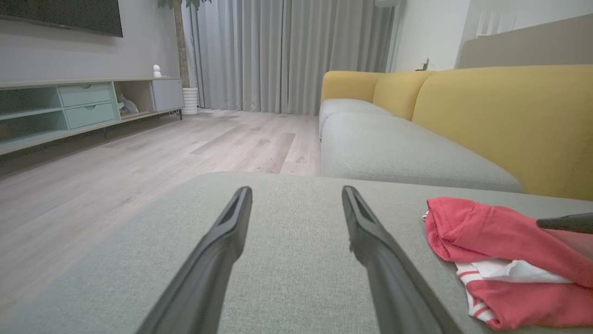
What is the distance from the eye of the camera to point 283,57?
11.198 feet

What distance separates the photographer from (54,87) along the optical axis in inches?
53.55

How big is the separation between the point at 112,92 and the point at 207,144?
0.839m

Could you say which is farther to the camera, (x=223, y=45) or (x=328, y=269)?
(x=223, y=45)

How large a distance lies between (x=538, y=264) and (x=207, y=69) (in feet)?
13.556

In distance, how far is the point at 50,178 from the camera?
3.927ft

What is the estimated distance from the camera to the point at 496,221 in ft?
0.831

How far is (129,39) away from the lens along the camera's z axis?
7.338 feet

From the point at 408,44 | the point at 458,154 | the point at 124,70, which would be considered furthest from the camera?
the point at 408,44

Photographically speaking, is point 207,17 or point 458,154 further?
point 207,17

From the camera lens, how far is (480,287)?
210 millimetres

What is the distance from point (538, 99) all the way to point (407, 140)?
386mm

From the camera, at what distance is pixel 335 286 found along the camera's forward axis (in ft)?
0.744

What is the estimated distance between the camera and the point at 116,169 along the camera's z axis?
1361mm

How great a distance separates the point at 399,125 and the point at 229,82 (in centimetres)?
317.4

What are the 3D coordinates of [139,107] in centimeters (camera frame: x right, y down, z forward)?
(-162.9, -71.5, 230.2)

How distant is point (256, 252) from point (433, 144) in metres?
0.830

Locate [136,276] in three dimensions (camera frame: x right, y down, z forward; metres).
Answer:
(-0.171, 0.107, 0.236)

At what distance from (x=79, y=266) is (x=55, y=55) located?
228.3 centimetres

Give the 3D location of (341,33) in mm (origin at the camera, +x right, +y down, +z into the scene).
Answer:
(649, -2073, 3234)

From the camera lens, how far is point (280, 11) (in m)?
3.177

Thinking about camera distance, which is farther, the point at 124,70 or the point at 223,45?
the point at 223,45

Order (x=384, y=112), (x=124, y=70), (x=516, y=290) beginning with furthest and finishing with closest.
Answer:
(x=124, y=70)
(x=384, y=112)
(x=516, y=290)
